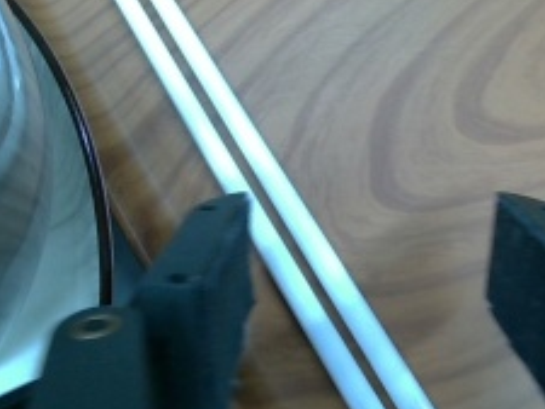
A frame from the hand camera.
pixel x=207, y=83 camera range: 131 mm
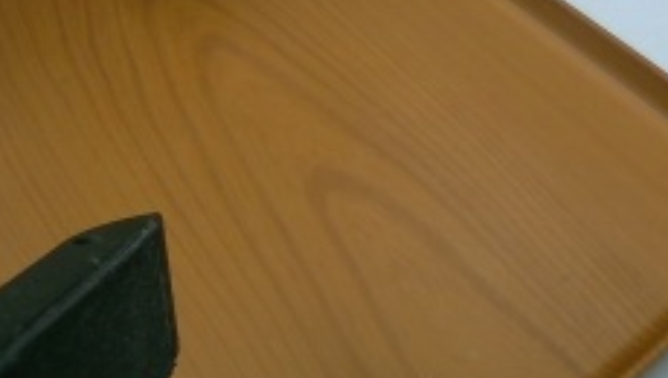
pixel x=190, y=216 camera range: 220 mm
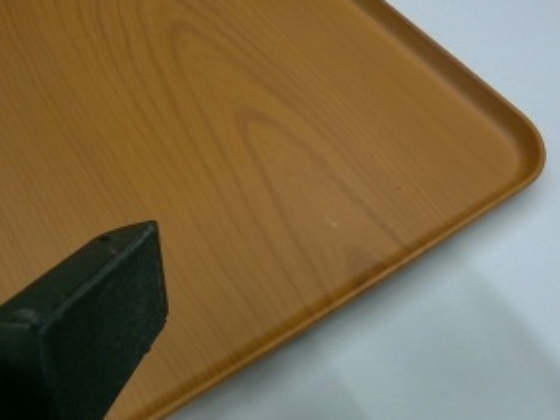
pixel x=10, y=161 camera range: 209 mm
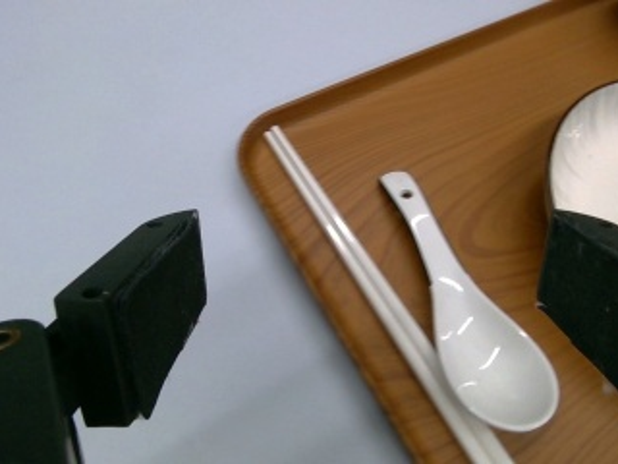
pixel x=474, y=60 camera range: 270 mm
